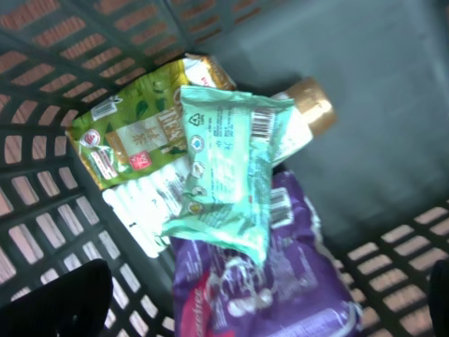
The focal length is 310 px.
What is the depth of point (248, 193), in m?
0.23
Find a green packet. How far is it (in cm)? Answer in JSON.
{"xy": [232, 118], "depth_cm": 22.0}
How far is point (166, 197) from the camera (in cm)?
26.7
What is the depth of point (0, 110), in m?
0.19
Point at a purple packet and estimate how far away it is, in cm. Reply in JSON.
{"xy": [284, 300], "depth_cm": 19.8}
